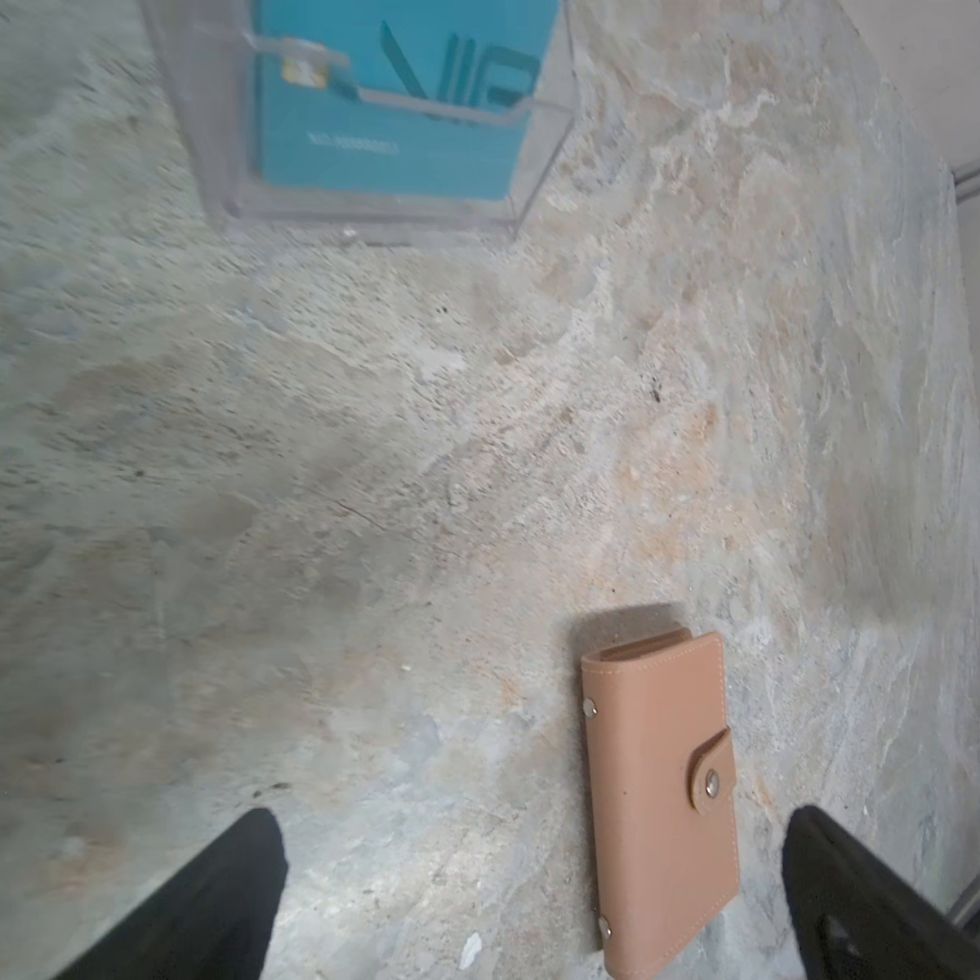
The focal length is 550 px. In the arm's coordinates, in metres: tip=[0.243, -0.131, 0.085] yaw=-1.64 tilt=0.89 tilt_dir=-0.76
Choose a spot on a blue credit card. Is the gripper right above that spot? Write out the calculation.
Blue credit card: at (457, 52)
Spot straight below the gripper: (348, 755)
Gap right in the picture ≈ 0.002 m
Gap up in the picture ≈ 0.182 m
Picture right, in the arm's axes = (cos(yaw), sin(yaw)) = (cos(-1.64), sin(-1.64)) = (-0.069, -0.998)
Picture up, in the arm's axes = (-sin(yaw), cos(yaw)) = (0.998, -0.069)
Move = gap right * picture right + gap up * picture up = 0.002 * (-0.069, -0.998) + 0.182 * (0.998, -0.069) = (0.181, -0.015) m
Goal = tip + move = (0.243, -0.131) + (0.181, -0.015) = (0.424, -0.146) m
Length of the move = sqrt(0.181^2 + (-0.015)^2) = 0.182 m
Lined up (within 0.02 m)? 0.182 >= 0.02, so no
